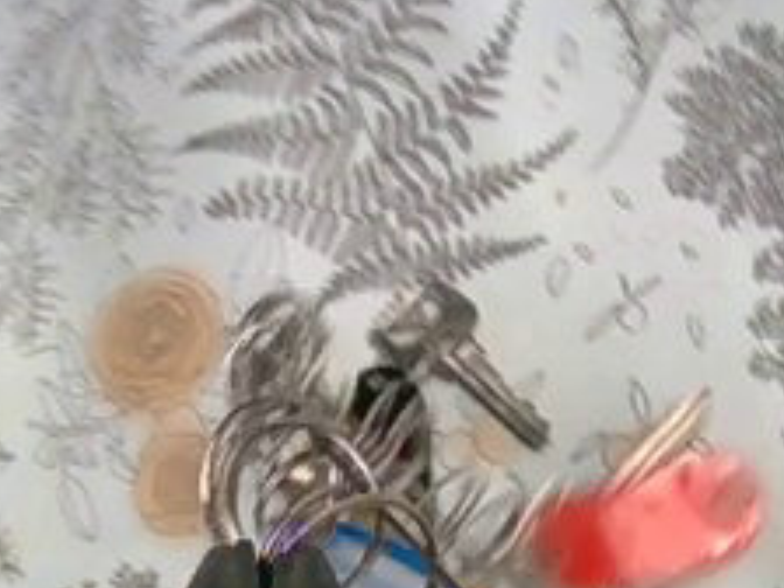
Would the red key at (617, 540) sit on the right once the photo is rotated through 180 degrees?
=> no
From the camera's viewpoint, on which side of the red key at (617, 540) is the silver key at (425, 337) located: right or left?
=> left
